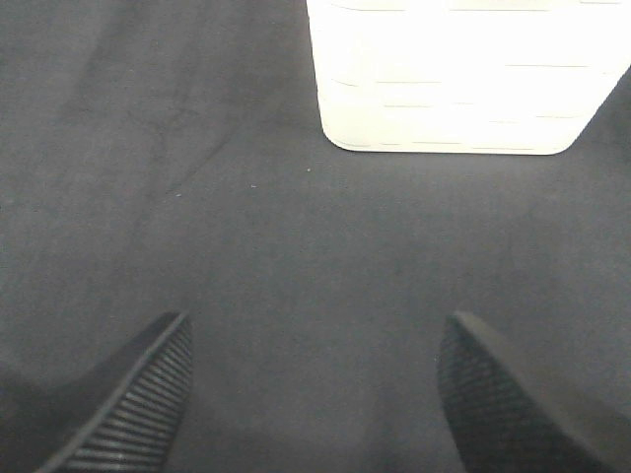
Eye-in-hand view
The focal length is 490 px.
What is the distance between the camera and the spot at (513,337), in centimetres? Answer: 33.3 cm
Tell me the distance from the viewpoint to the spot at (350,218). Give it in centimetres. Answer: 38.9 cm
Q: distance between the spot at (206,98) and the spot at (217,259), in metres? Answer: 0.176 m
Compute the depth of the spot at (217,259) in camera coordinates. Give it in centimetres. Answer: 37.2 cm
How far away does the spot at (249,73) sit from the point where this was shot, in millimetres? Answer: 484 mm
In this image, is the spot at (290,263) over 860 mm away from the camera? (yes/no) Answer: No
